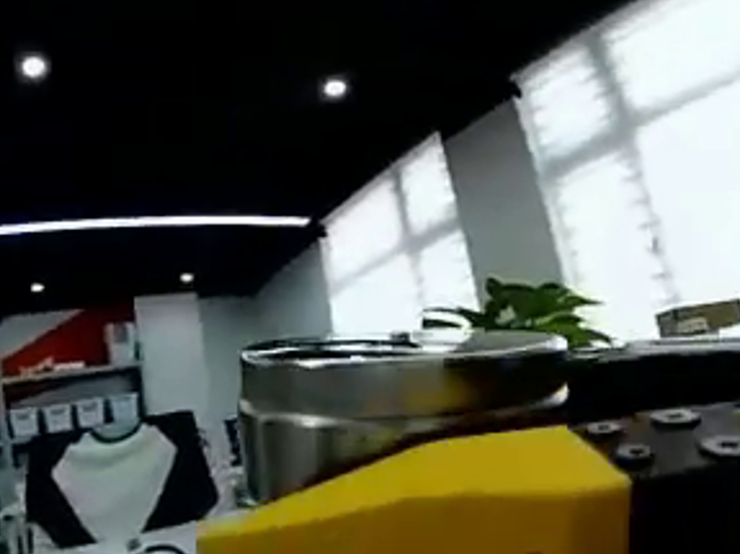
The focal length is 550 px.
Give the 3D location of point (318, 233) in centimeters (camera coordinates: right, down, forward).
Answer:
(-46.8, -40.5, 491.3)

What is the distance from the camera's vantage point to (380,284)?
4147 mm

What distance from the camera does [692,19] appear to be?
82.98 inches

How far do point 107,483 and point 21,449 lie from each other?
3.975 meters

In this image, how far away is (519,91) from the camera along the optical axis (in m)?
3.036

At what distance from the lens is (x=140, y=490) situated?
107.5 centimetres

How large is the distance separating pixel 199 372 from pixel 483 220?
338.4 centimetres

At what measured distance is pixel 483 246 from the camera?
126.84 inches

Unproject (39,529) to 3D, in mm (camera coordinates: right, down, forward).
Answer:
(-764, 516, 956)

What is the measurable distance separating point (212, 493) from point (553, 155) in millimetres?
2498

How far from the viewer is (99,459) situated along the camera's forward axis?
110.6 cm

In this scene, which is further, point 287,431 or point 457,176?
point 457,176

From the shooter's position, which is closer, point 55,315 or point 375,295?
point 375,295

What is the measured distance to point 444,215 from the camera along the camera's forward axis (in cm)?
356.2

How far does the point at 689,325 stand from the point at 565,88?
2172 millimetres

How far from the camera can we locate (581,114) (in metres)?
2.681

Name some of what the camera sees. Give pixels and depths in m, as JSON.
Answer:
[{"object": "steel lid", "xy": [403, 387], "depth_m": 0.065}]
